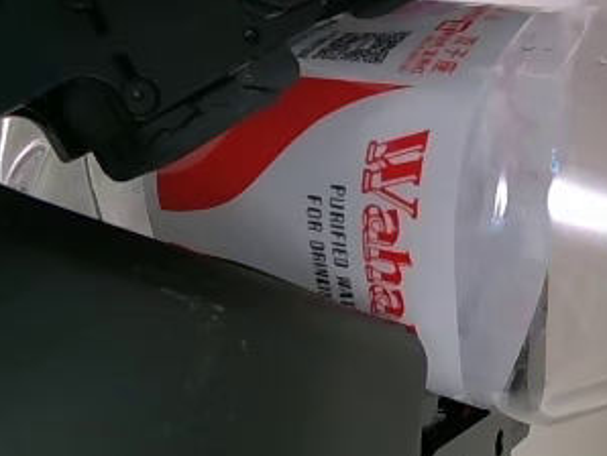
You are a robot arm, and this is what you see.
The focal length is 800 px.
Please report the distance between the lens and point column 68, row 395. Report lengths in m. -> 0.062 m
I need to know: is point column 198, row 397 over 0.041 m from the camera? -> yes
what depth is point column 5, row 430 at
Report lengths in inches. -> 2.3 in
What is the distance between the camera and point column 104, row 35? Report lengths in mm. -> 78 mm
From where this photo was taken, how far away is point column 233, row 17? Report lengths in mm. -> 83 mm
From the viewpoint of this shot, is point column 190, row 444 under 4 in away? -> yes
